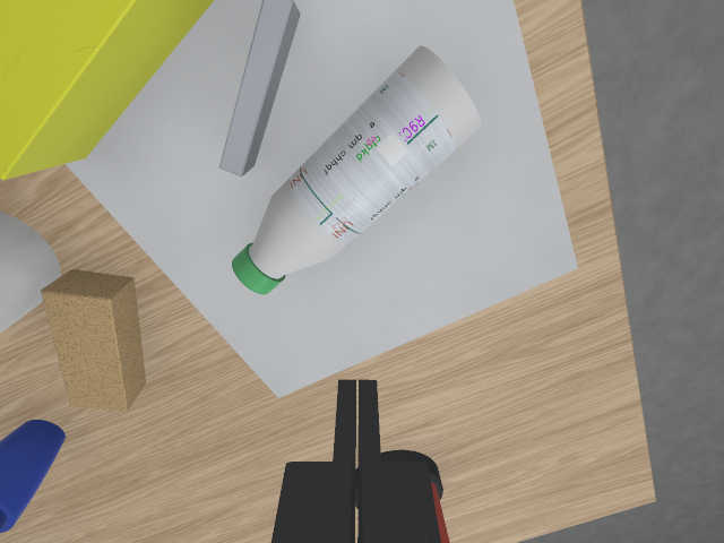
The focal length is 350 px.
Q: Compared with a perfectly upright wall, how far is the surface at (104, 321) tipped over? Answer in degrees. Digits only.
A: 90
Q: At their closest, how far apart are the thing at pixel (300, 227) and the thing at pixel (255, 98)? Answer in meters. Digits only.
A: 0.018
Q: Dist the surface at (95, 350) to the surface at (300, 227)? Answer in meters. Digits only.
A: 0.171
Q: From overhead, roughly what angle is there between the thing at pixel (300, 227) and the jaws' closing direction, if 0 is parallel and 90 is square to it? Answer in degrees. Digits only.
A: 43
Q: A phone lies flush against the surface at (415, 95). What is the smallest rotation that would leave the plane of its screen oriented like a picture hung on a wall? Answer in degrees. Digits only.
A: 60
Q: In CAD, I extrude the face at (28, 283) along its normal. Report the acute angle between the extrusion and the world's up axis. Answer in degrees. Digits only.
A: 89
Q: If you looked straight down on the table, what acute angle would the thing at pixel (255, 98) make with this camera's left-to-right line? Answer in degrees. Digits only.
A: 66
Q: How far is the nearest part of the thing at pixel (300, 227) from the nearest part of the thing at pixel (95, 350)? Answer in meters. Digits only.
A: 0.081
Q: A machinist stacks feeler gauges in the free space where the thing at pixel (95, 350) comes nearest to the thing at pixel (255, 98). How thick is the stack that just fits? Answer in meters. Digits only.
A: 0.113
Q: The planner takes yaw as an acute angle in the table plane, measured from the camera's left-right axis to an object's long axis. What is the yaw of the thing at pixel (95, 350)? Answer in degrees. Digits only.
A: 79
